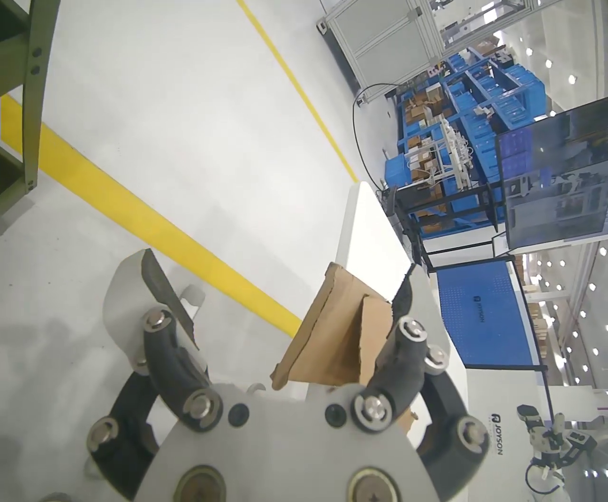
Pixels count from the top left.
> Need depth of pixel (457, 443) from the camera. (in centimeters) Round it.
6 centimeters
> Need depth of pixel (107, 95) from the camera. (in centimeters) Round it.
62 centimeters
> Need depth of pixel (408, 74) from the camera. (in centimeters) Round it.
229 centimeters
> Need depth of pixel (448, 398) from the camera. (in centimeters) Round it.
7 centimeters
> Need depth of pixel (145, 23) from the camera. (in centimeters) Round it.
74 centimeters
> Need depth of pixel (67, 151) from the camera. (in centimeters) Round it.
53 centimeters
